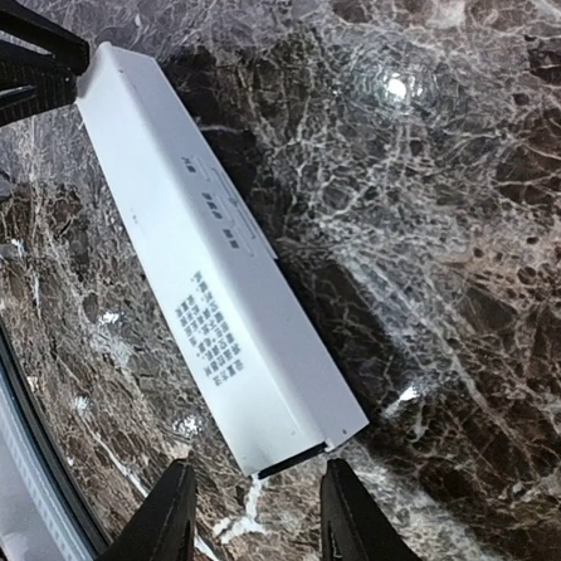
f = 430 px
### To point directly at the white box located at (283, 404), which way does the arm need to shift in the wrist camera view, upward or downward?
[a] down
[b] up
b

